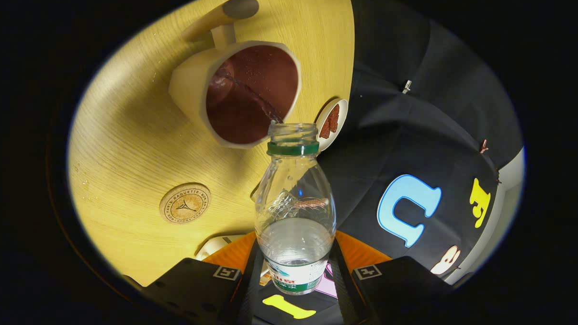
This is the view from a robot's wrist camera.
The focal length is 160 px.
### Camera distance of the coaster seen at [185, 203], in m?
0.225

### What's the distance to the surface at [358, 198] from the camera position, in m?
0.569

### From where this photo was taken, how far away is the surface at [201, 132], in m?
0.205

### How much distance separates the camera from the surface at [168, 144], in m?
0.164

### Camera-to-surface at [404, 251] range, in m?
0.421

